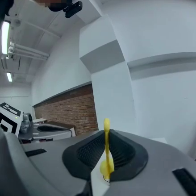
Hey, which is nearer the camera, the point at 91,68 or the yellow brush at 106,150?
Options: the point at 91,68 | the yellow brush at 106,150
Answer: the yellow brush at 106,150
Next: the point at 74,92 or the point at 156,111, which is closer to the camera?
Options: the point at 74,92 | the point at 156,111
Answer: the point at 156,111
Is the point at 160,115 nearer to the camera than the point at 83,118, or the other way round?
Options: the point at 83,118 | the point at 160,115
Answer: the point at 160,115
